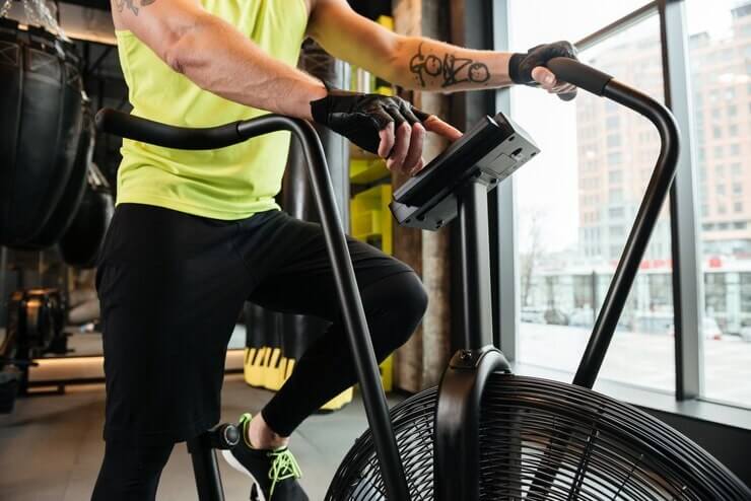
- how far away is the black metal tube @ (x=344, y=297) from the handlebar grip @ (x=166, y=132)
- around 47.0 centimeters
- Looking at the picture, what's the actual width of the handlebar grip @ (x=166, y=132)?
- around 3.8 centimeters
- Tell me how far into the scene the black workout glove @ (x=363, y=116) sits, measured from the camera.
- around 108.3 centimeters
